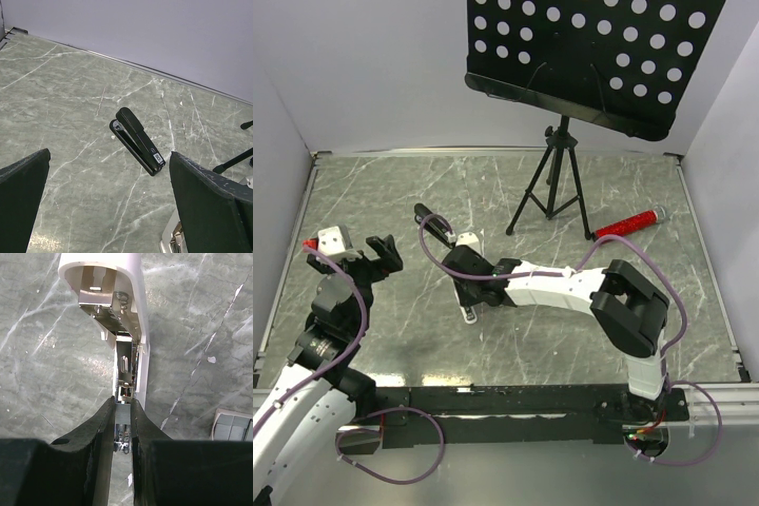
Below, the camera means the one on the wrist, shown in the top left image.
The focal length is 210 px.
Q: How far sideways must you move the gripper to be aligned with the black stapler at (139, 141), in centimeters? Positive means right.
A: 4.9
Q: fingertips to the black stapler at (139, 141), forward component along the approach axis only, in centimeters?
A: 17.4
